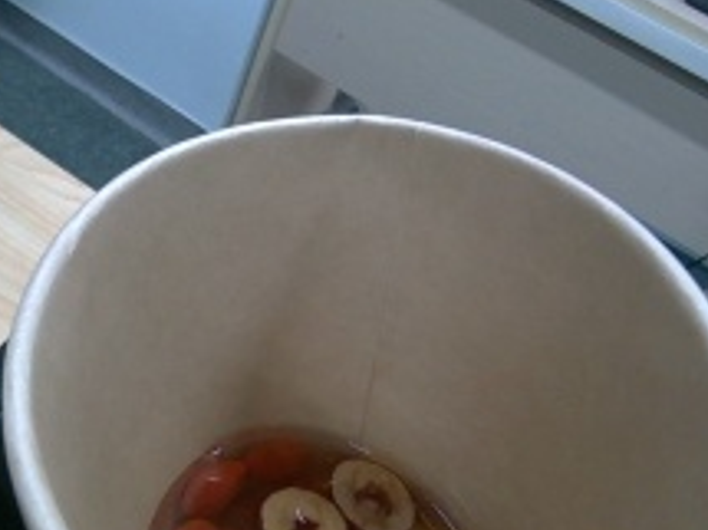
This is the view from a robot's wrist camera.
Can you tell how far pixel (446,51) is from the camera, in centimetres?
Approx. 137.9 cm
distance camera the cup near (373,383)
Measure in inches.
Approx. 5.1 in
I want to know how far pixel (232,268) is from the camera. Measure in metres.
Approx. 0.103 m
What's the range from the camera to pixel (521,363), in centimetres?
Approx. 10.4 cm
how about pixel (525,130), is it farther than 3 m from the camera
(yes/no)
No
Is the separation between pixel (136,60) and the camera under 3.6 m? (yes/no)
Yes
